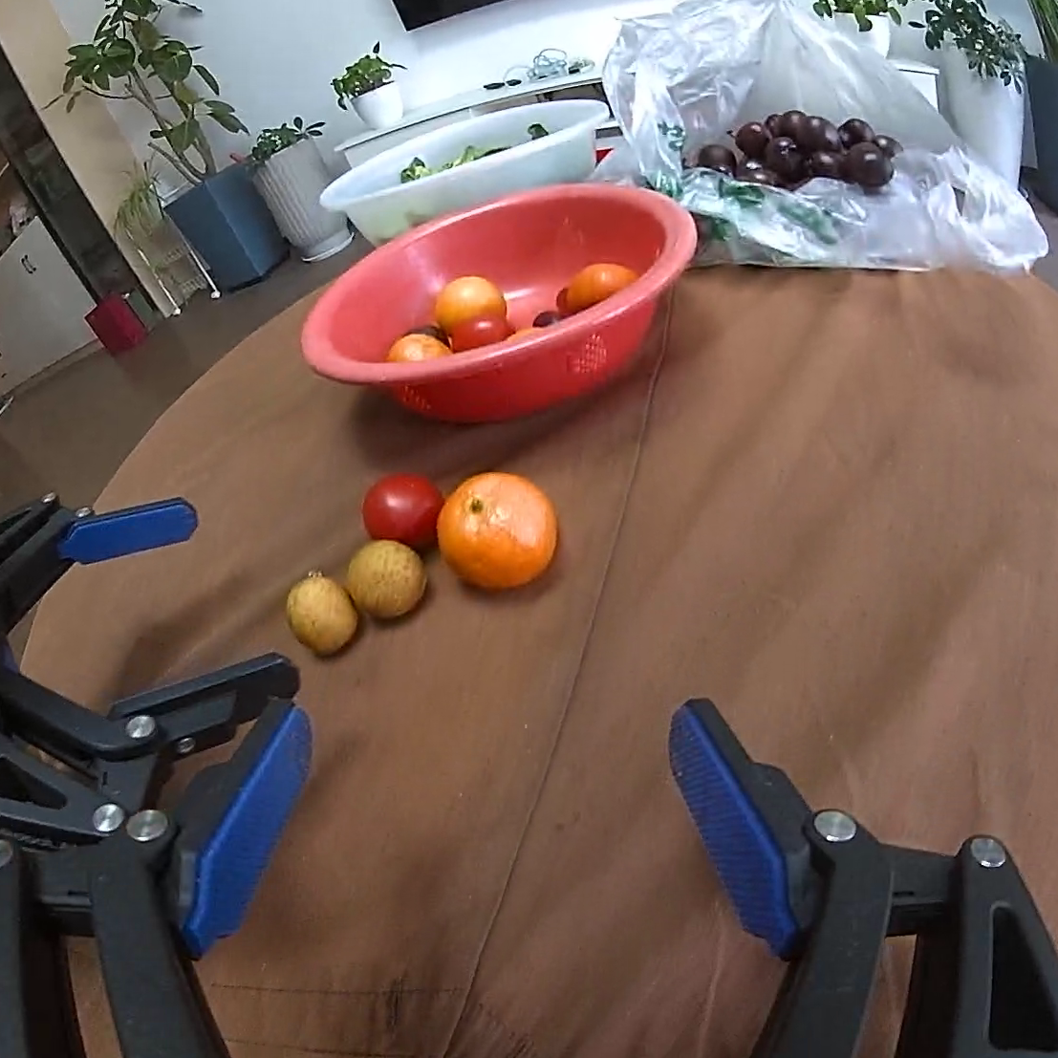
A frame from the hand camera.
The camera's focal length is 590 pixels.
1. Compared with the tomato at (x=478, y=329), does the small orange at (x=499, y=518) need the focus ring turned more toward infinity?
no
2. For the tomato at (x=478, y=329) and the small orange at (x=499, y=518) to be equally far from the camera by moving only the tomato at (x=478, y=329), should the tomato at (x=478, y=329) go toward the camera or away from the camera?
toward the camera
